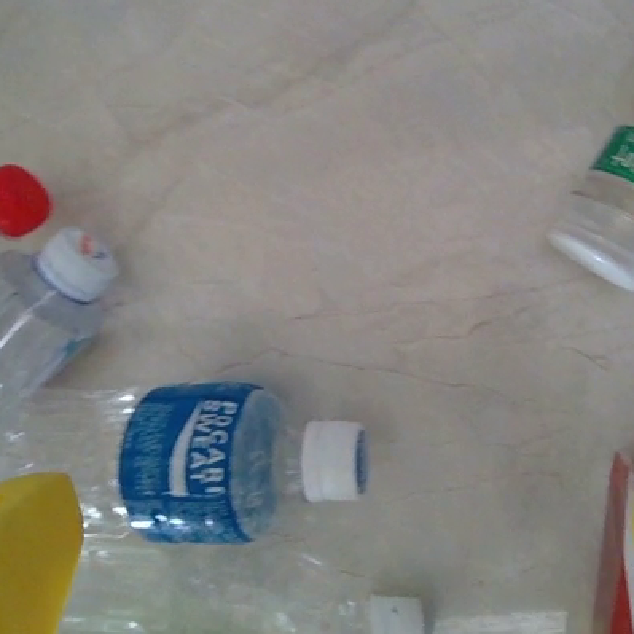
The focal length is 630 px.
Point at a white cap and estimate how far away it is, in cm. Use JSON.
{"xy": [77, 265], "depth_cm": 27.5}
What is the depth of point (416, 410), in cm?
27.3
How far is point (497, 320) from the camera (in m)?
0.267
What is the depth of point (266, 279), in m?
0.294
